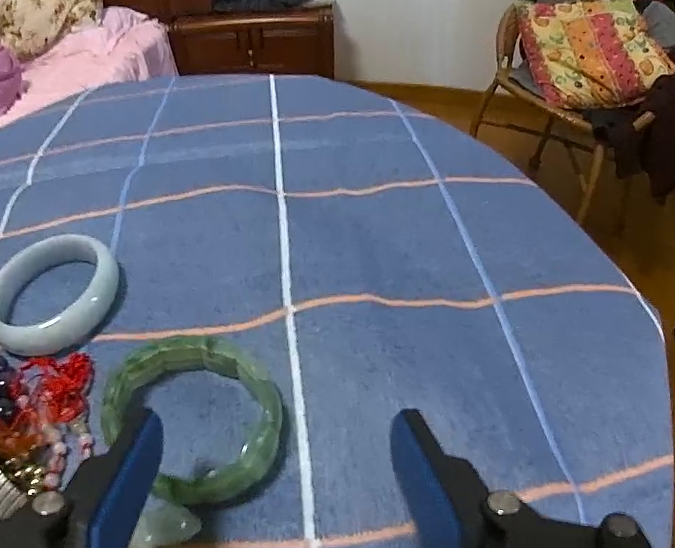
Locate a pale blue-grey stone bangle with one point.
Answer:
(53, 294)

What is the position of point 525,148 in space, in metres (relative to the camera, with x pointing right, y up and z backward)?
(0.737, 0.487, -1.548)

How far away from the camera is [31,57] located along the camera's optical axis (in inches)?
40.13

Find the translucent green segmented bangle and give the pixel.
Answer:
(199, 424)

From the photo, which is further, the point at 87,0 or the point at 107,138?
the point at 87,0

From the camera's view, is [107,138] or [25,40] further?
[25,40]

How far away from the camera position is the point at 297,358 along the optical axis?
0.16 metres

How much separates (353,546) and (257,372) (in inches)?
2.70

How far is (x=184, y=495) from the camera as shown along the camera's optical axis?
0.383 feet

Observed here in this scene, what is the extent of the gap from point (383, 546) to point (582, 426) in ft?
0.28

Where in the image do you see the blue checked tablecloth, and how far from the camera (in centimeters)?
[356,245], 20.6 centimeters

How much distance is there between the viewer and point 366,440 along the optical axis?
0.458 feet

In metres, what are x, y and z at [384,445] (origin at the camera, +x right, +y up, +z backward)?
(0.017, -0.056, -0.138)

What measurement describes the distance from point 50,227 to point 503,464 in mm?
257

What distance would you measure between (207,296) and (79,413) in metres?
0.07

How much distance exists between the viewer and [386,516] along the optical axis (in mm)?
120

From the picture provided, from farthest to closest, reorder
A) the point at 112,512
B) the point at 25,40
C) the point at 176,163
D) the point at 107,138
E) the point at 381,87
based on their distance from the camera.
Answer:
1. the point at 381,87
2. the point at 25,40
3. the point at 107,138
4. the point at 176,163
5. the point at 112,512

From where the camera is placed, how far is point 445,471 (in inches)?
3.38

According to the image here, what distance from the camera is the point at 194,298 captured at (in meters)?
0.18

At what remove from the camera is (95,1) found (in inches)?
42.17
